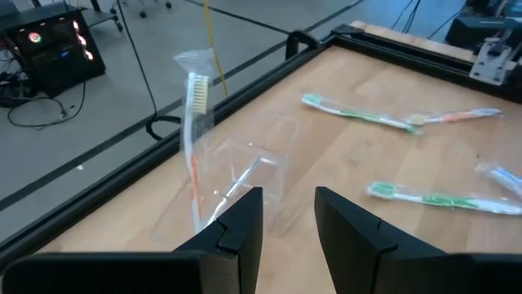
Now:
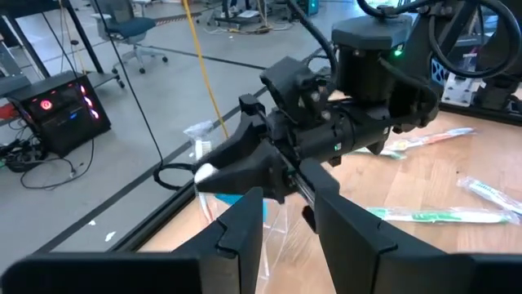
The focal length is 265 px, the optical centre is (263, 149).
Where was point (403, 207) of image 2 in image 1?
[413, 187]
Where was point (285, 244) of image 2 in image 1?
[276, 213]
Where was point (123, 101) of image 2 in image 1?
[120, 45]
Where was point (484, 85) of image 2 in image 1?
[521, 63]
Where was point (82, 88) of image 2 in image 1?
[75, 24]
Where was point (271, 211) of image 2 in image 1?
[265, 172]
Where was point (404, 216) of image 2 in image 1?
[414, 197]
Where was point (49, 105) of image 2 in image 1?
[38, 39]
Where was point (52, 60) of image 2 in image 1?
out of view
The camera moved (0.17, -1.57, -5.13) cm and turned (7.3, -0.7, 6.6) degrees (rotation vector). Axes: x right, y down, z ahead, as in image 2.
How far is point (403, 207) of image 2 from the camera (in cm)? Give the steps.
In image 1: (413, 187)
Lens distortion: small
Without the rotation = (413, 187) rotated by (-7.3, 0.7, -6.6) degrees = (426, 204)
Disparity in x = 426 − 403 = 23 px
Pixels from centre = 426 − 263 = 163 px
Depth = (focal length × move right − pixels from centre × move ahead) / disparity = (265 × 0.17 − 163 × (-5.13)) / 23 = (45.05 − (-836.19)) / 23 = 881.24 / 23 = 38.3 cm
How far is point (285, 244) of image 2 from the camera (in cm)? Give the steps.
In image 1: (276, 213)
Lens distortion: small
Without the rotation = (276, 213) rotated by (-7.3, 0.7, -6.6) degrees = (289, 248)
Disparity in x = 289 − 285 = 4 px, too small to triangulate
Depth by eye ≈ 34.3 cm
